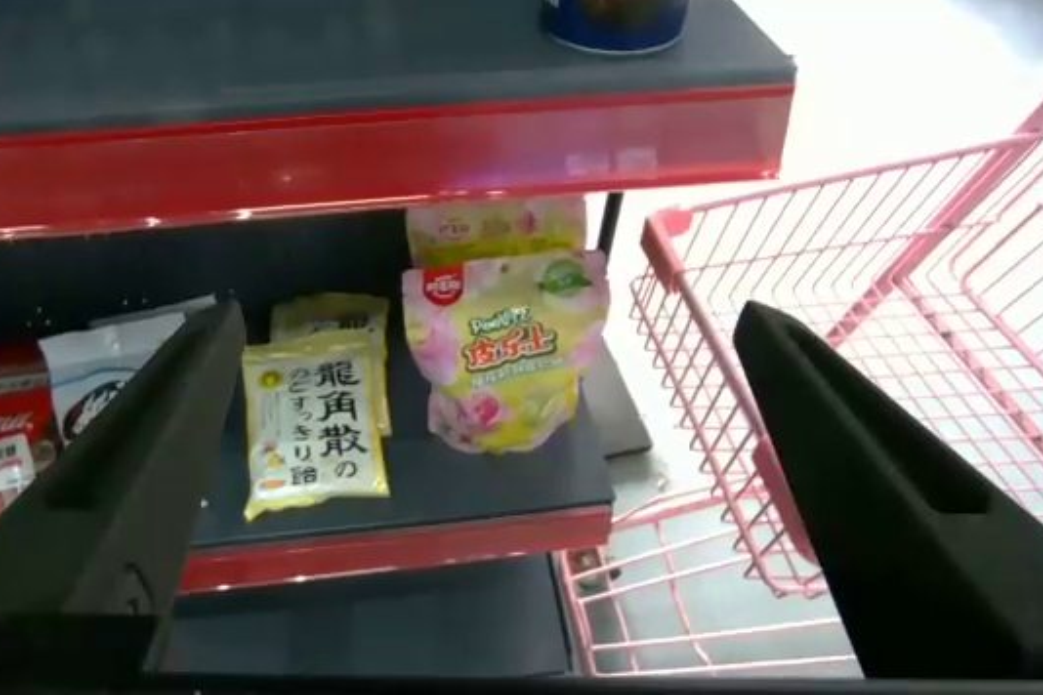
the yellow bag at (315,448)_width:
4.8 in
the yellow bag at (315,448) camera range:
23.8 in
